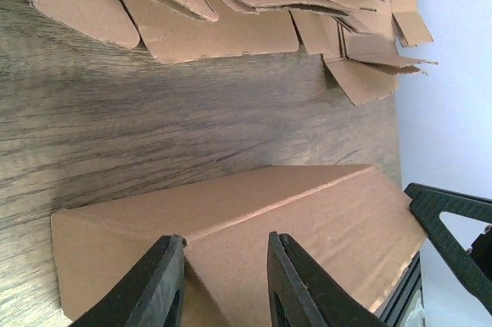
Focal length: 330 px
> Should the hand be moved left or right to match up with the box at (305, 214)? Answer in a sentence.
To grasp the box at (305, 214), the jaws have to slide right.
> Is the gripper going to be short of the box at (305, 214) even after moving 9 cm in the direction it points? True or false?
false
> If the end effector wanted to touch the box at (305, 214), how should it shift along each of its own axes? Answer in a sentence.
The gripper should go 3.6 cm right, 2.5 cm down and 4.9 cm forward.
